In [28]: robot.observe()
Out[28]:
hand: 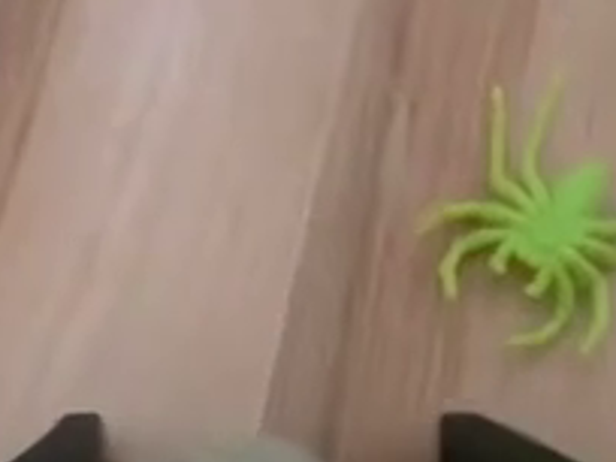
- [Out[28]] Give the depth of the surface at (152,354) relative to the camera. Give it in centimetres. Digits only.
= 11.3
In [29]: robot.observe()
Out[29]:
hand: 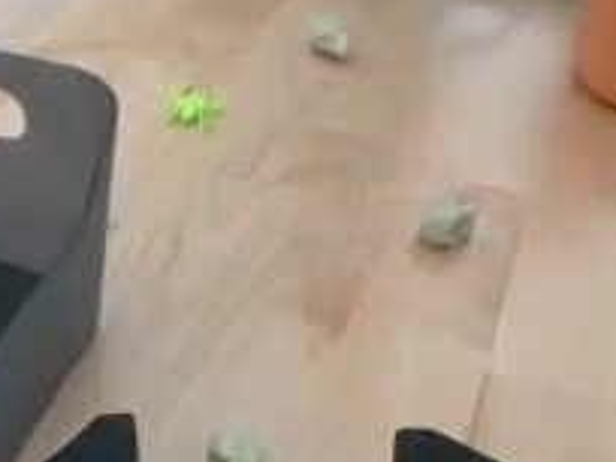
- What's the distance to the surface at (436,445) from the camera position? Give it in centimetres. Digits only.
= 9.5
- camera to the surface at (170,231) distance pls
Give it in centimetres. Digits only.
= 36.6
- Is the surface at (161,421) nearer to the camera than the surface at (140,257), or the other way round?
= surface at (161,421)
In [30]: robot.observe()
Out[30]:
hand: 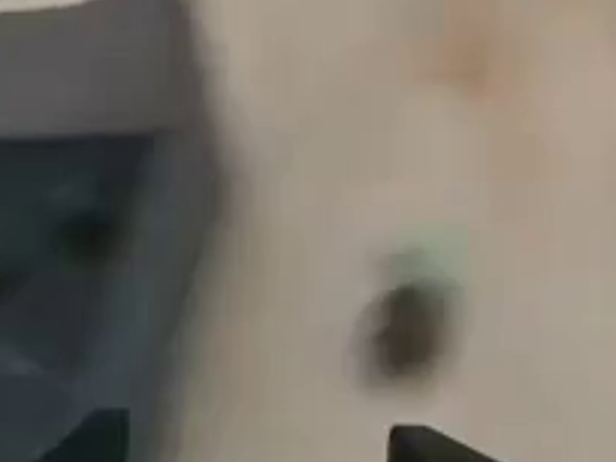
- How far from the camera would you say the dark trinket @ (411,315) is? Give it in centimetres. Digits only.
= 26.8
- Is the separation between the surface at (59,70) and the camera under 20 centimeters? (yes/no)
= No
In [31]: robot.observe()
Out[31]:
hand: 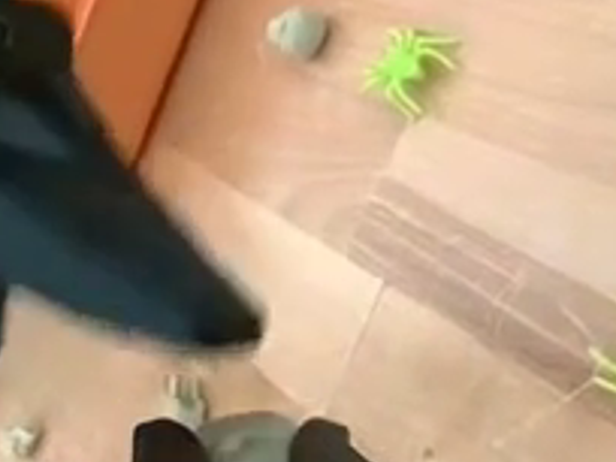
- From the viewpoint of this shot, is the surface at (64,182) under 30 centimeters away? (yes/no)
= Yes
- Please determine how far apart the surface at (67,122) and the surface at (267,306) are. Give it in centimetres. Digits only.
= 19.8
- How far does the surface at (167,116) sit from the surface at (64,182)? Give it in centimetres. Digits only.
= 30.9
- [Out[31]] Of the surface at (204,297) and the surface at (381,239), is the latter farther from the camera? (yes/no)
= Yes
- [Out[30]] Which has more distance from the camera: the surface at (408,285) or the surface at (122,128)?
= surface at (122,128)
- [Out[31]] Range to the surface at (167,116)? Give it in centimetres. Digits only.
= 42.1
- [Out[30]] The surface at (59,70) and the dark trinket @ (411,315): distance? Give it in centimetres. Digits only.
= 13.9
